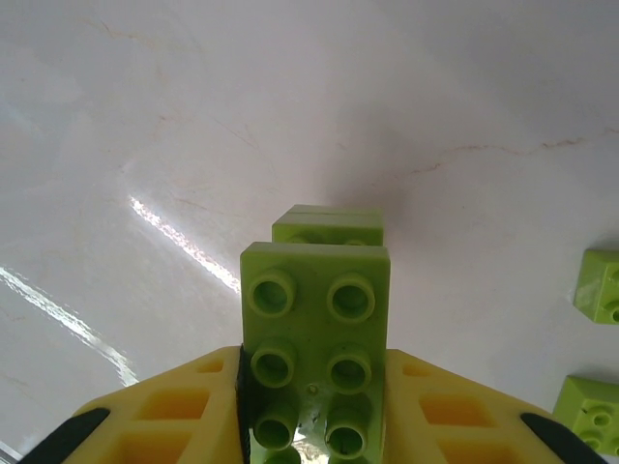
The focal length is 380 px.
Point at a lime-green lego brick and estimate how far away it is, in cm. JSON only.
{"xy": [314, 299], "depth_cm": 7.9}
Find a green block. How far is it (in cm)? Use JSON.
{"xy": [596, 299], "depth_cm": 18.0}
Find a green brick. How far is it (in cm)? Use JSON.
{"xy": [306, 224], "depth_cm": 11.1}
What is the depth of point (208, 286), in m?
0.225
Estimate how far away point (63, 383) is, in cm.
26.2
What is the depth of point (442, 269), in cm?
20.3
